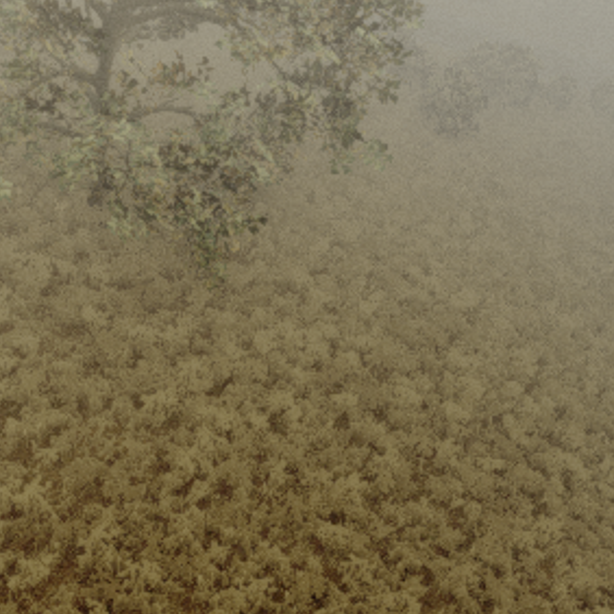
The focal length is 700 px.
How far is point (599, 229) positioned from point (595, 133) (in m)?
12.8

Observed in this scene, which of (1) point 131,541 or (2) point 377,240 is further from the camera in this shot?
(2) point 377,240

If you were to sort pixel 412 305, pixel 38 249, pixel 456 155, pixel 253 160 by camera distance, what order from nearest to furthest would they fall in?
1. pixel 38 249
2. pixel 253 160
3. pixel 412 305
4. pixel 456 155

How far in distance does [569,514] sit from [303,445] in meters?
5.68

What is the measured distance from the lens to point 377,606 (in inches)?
446

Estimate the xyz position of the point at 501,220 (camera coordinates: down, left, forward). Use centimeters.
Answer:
(-307, -694, 2367)

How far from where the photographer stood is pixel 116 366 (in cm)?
1410

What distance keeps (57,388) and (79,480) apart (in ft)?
6.48

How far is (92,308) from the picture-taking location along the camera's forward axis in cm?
1491

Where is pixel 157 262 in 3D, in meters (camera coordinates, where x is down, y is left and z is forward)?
(-1.07, 3.21, 16.23)

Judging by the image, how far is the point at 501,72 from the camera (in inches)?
1323

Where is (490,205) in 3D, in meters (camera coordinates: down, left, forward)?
(-3.59, -6.52, 23.55)

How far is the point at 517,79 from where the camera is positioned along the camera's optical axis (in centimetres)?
3442

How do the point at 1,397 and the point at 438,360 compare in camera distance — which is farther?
the point at 438,360

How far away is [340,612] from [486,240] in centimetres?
1401

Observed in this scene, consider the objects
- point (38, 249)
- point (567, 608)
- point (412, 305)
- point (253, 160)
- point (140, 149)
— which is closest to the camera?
point (567, 608)

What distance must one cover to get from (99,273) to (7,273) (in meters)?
1.76

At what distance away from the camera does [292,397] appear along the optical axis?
1392 cm

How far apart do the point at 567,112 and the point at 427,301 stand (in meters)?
22.3

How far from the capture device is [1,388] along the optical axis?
12.6m

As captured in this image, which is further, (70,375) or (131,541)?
(70,375)

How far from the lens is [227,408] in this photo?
44.7ft
